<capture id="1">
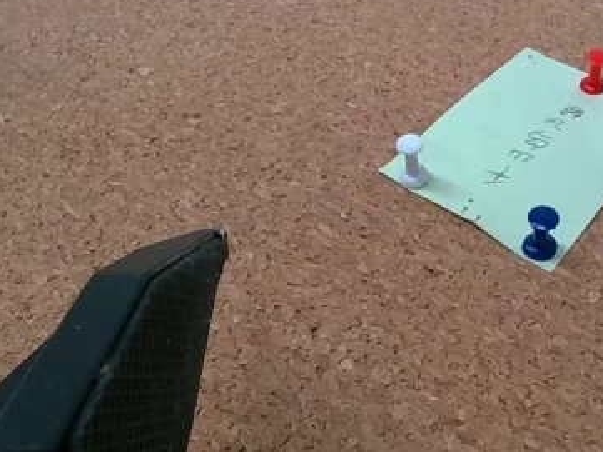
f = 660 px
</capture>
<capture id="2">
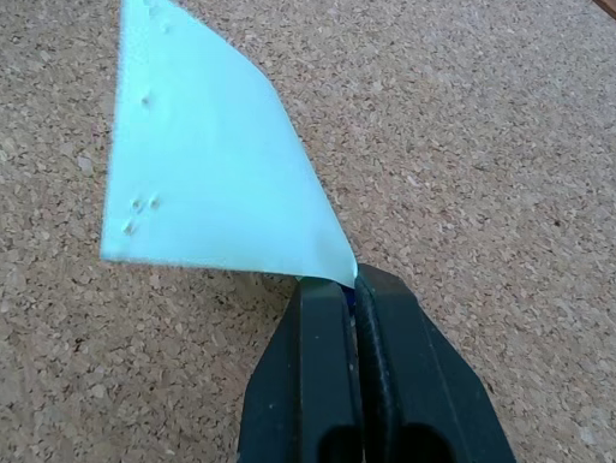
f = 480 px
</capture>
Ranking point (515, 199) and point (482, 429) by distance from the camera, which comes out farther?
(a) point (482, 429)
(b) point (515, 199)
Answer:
b
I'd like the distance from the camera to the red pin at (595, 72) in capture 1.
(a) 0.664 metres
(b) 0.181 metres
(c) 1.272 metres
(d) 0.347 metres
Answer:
b
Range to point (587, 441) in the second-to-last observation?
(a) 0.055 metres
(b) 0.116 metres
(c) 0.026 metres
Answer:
b
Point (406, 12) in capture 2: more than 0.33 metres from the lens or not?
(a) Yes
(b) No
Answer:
b
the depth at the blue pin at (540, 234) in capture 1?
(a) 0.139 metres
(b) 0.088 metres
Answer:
a
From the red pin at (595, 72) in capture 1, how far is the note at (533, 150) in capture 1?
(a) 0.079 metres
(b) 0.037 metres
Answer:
b
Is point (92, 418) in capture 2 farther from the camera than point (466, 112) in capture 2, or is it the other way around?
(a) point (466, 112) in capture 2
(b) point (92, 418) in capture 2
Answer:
a
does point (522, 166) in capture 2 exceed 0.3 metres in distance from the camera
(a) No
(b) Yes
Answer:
a
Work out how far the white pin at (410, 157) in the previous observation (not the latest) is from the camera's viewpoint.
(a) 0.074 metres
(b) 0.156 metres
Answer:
b
